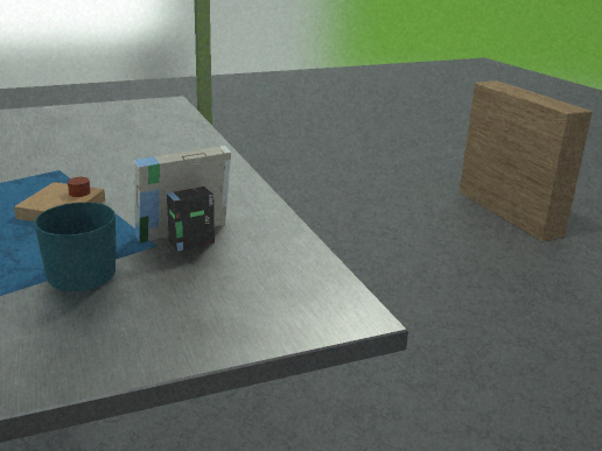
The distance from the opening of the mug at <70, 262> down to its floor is 0.079 m.
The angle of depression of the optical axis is 26 deg.
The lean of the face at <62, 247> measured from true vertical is 3 deg.
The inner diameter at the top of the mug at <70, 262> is 0.095 m.
